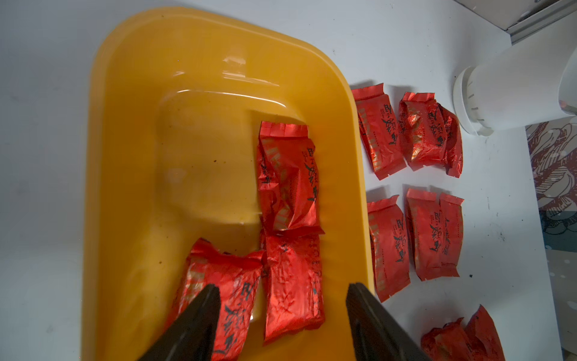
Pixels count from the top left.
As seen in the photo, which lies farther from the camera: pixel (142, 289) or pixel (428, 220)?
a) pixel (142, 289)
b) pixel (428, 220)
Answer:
b
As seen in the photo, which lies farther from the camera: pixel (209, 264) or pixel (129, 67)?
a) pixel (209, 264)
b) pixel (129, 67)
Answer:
a
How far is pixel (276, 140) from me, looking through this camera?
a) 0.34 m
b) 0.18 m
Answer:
b
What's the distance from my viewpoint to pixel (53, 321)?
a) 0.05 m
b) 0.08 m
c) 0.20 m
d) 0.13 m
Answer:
d
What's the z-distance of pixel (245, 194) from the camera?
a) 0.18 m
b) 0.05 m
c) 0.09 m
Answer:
a
